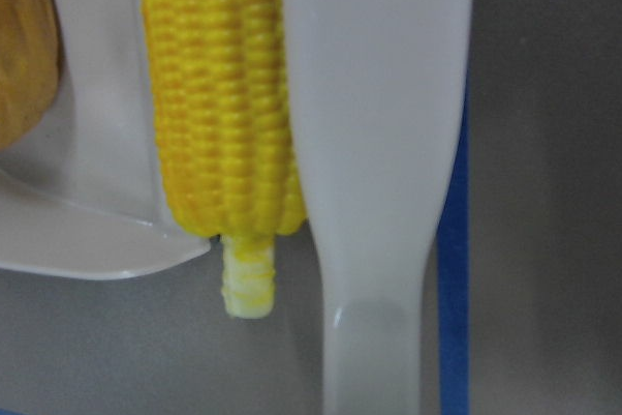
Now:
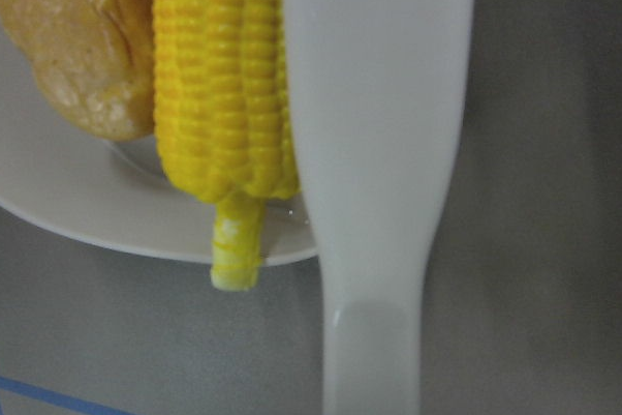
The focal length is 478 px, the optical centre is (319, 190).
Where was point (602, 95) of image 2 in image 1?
hidden
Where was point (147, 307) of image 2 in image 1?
[16, 309]
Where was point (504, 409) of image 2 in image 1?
hidden
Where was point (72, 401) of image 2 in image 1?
out of view
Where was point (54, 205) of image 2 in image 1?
out of view
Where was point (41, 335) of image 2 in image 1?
out of view
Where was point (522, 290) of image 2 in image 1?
hidden
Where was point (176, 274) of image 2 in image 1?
[42, 278]
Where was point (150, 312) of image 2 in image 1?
[19, 313]
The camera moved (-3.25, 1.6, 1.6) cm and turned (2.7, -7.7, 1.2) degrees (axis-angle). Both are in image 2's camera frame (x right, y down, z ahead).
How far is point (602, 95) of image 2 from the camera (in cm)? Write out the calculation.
Match in image 1: hidden, so can't triangulate
Depth: about 13.1 cm
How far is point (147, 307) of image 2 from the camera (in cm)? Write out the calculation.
Match in image 1: (16, 309)
Lens distortion: small
Without the rotation = (16, 309) rotated by (-2.7, 7.7, -1.2) degrees = (99, 329)
Shift in x = 99 - 147 = -48 px
Pixels from centre = 99 - 319 = -220 px
Depth = (focal length * move right - pixels from centre * move ahead) / shift = (478 * (-3.25) - (-220) * 1.6) / (-48) = (-1553.5 - (-352)) / (-48) = -1201.5 / (-48) = 25.0 cm
